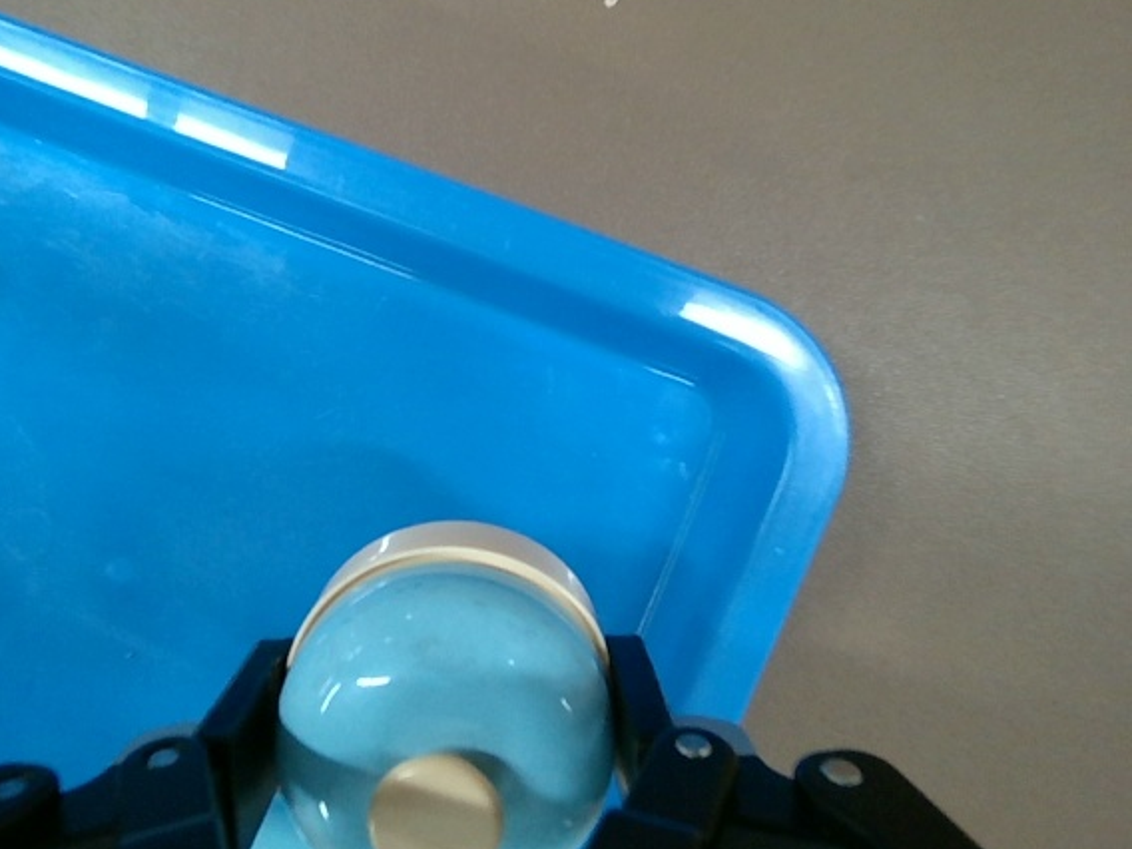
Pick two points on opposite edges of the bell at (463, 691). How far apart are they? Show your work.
Real size ≈ 5.4 cm
Opposite edges: (282, 691), (608, 691)
Apparent size = 608 − 282 = 326 px
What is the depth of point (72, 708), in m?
0.226
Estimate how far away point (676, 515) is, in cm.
20.6
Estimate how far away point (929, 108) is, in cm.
19.6
